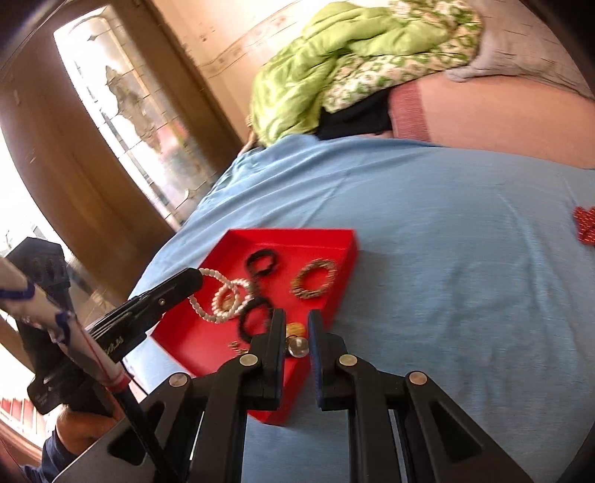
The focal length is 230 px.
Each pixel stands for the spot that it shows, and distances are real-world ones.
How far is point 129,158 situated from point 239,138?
61.3 centimetres

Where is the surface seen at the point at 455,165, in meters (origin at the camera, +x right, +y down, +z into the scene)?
(0.315, -0.177, 0.336)

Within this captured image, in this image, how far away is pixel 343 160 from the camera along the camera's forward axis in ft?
1.633

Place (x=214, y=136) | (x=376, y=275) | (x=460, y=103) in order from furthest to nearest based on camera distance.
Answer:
1. (x=214, y=136)
2. (x=460, y=103)
3. (x=376, y=275)

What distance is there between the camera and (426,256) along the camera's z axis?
0.244m

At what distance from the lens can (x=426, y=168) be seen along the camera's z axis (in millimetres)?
366

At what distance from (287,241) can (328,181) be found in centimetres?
18.7

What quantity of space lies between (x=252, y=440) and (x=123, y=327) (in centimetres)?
16.9

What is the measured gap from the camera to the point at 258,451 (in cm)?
15.9

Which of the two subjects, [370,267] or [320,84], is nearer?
[370,267]

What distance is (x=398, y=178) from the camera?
1.239ft

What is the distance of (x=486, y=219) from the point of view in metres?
0.230

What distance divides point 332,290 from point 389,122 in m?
0.558

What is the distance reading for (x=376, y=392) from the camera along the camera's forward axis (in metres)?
0.061

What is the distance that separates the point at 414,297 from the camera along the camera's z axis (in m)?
0.217

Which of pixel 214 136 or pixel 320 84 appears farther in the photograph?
pixel 214 136

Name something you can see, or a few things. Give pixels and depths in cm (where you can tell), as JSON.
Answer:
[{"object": "white bead bracelet", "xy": [229, 299]}, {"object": "white bead necklace", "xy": [208, 297]}, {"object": "red tray", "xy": [294, 238], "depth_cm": 33.9}, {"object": "blue bedsheet", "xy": [428, 242], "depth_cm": 25.7}, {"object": "black hair tie", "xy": [262, 262]}, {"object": "gold-brown bracelet", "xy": [314, 279]}]

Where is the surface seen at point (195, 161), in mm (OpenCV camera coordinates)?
(-488, -472, 991)
